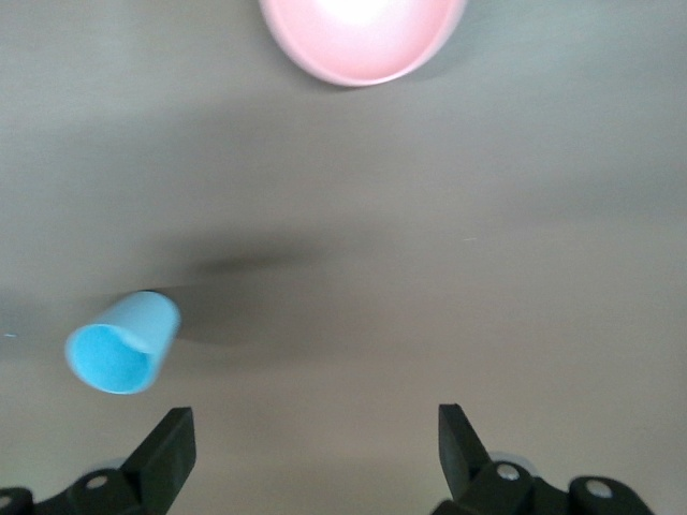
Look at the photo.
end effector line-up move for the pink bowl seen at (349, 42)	right: 1.5 centimeters, up: 20.9 centimeters
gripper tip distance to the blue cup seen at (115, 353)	32.4 centimeters
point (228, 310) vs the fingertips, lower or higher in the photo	higher
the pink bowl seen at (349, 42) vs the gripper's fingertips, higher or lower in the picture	higher
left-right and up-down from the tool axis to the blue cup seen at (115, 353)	left: 21.3 centimeters, down: 6.0 centimeters
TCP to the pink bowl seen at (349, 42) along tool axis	18.3 centimeters
